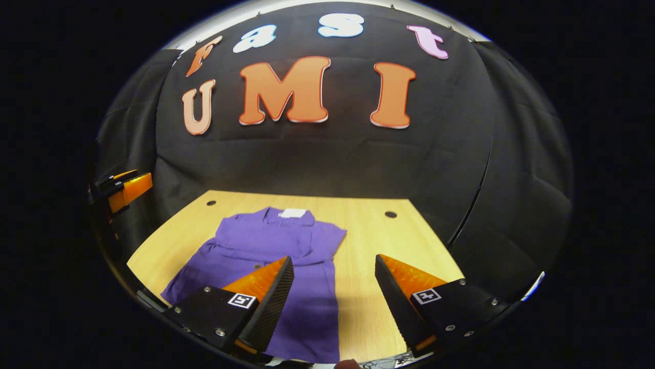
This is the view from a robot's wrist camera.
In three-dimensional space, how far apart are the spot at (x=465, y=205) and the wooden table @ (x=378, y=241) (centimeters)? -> Roughly 60.5 cm in a straight line.
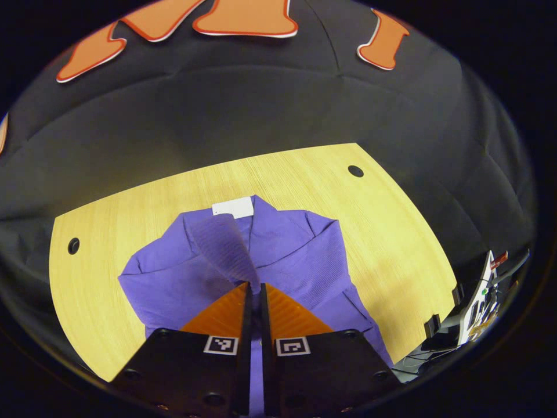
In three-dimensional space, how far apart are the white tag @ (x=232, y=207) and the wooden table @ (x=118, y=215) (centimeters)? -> Roughly 32.4 cm in a straight line.
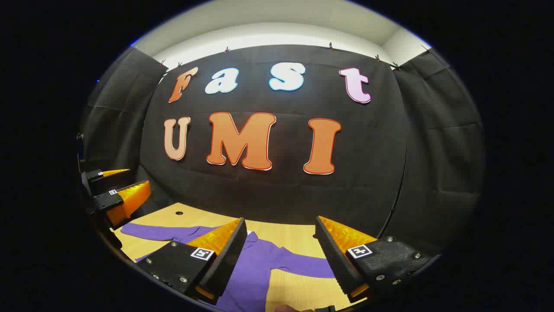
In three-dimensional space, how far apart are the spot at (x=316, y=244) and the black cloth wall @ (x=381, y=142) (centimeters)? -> Roughly 67.9 cm in a straight line.
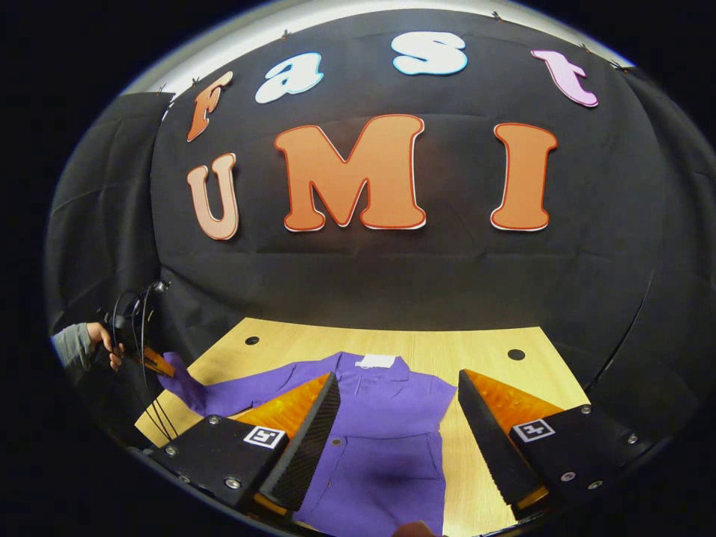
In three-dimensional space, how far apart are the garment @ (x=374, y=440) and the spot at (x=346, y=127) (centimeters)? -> Roughly 71.5 cm in a straight line.
